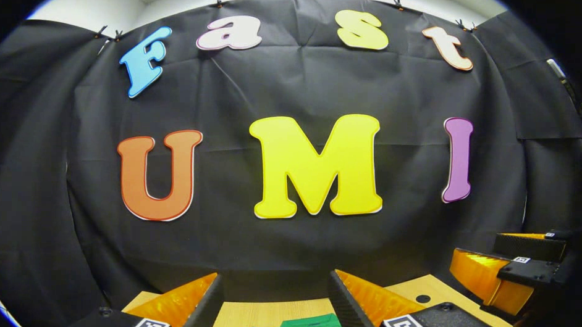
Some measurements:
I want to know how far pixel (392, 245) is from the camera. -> 44.6 cm
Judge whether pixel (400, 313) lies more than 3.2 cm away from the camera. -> yes
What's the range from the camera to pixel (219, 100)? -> 39.1 cm
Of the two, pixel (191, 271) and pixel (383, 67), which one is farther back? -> pixel (383, 67)
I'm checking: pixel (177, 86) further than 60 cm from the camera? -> no
